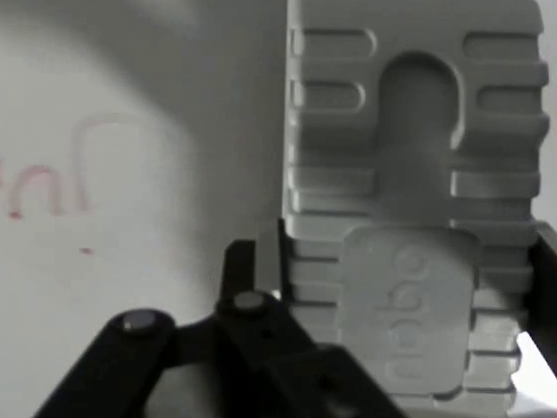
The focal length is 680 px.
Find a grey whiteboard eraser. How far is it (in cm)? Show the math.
Pixel: (418, 73)
Edges: (282, 199), (530, 206)
Size in the image = √((530 − 282)² + (206 − 199)²) = 248 px
Actual size ≈ 5.4 cm
Distance from the camera = focal length × actual size / size in the image = 680 × 5.4 / 248 = 14.8 cm
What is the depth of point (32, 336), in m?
0.245
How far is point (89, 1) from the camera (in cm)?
19.9
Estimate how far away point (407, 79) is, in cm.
14.8
